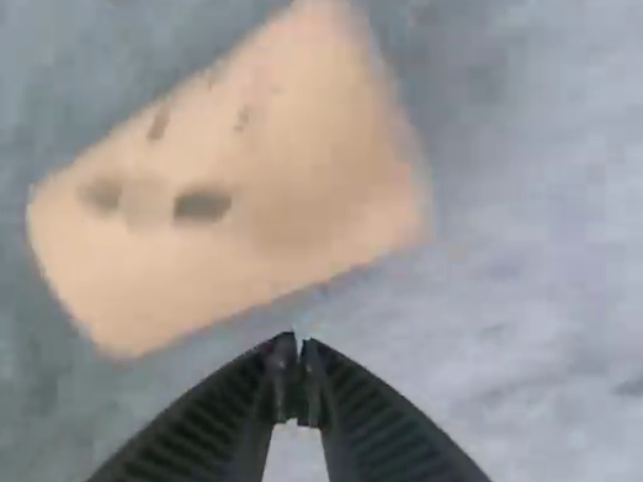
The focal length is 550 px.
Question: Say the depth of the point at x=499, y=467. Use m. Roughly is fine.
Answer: 0.24 m

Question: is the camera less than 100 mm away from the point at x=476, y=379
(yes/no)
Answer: no

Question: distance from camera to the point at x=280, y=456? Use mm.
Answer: 210 mm

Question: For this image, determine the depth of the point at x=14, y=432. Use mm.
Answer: 187 mm

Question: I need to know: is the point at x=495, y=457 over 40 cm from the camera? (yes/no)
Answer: no

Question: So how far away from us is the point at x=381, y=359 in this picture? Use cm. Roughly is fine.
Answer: 22 cm

